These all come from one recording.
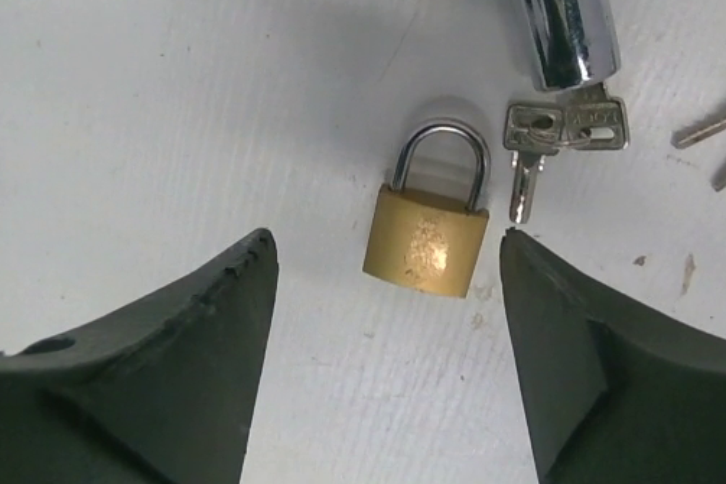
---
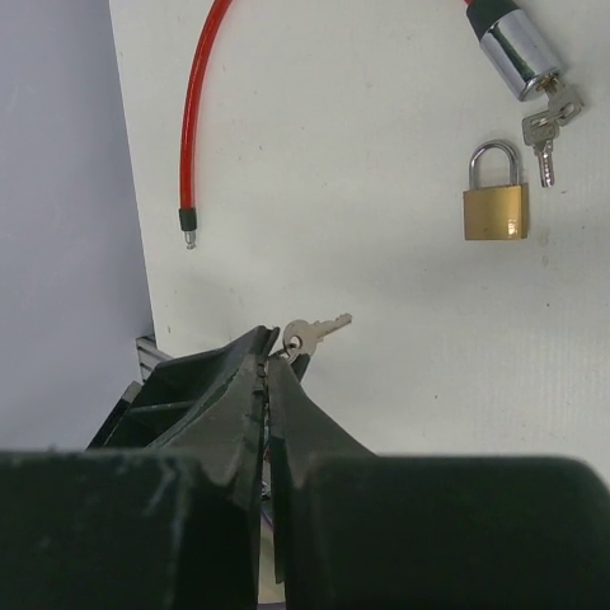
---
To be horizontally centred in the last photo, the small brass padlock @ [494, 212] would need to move left.
